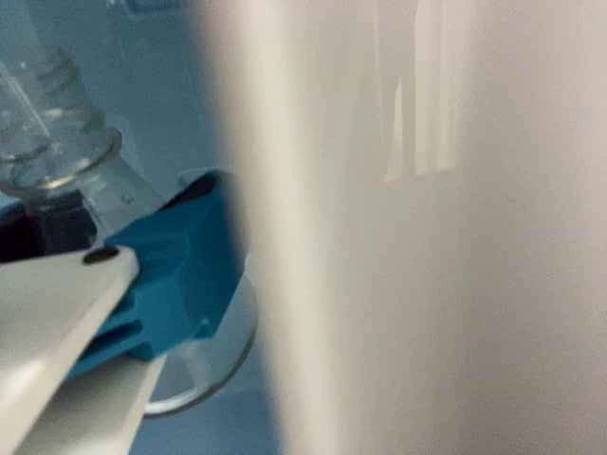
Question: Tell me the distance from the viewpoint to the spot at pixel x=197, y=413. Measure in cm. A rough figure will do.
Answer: 25 cm

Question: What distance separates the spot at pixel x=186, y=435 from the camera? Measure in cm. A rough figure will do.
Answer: 24 cm

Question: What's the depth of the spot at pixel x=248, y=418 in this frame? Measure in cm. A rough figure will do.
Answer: 24 cm

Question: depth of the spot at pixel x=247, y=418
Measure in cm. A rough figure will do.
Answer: 24 cm

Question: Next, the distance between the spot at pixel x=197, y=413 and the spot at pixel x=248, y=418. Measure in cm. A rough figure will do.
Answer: 3 cm

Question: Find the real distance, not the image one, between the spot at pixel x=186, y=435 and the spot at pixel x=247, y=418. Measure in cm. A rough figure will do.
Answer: 4 cm

